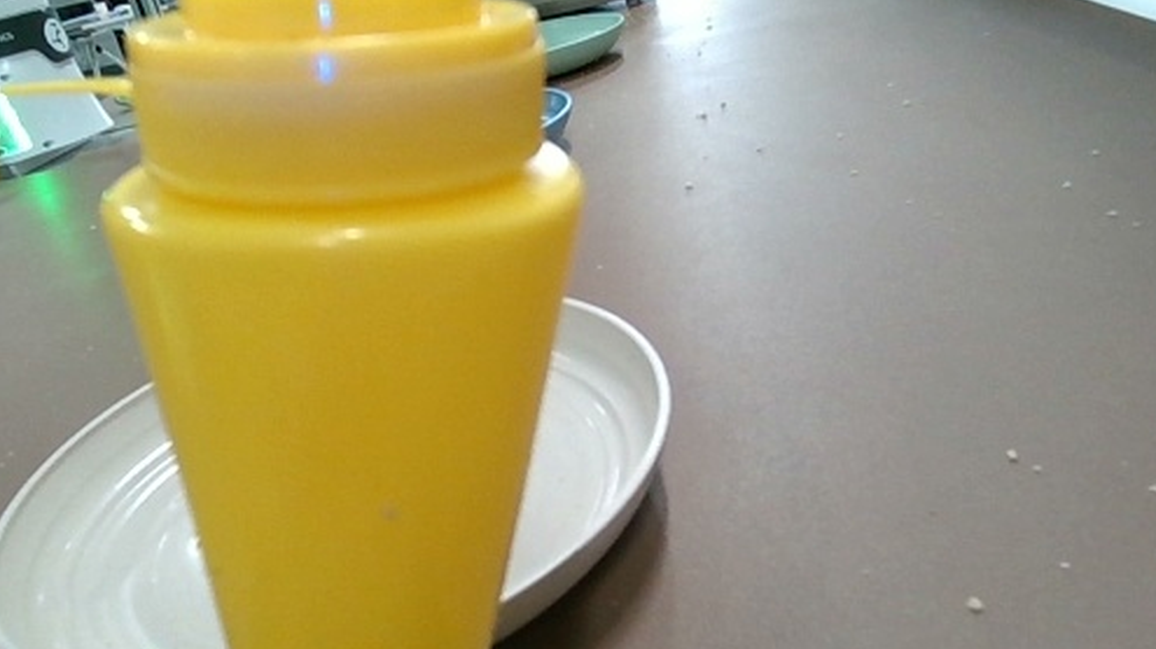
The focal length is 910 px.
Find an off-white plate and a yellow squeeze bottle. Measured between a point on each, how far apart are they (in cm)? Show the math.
Off-white plate: pixel (94, 596), depth ≈ 24.4 cm
Yellow squeeze bottle: pixel (344, 218), depth ≈ 6.5 cm
Difference across the image ≈ 11.6 cm
Depth difference = 24.4 − 6.5 = 17.9 cm
Total distance = √(difference across the image² + depth difference²) = √(11.6² + 17.9²) = 21.3 cm
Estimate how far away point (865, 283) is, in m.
0.334
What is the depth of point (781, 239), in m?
0.385
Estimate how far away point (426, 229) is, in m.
0.065
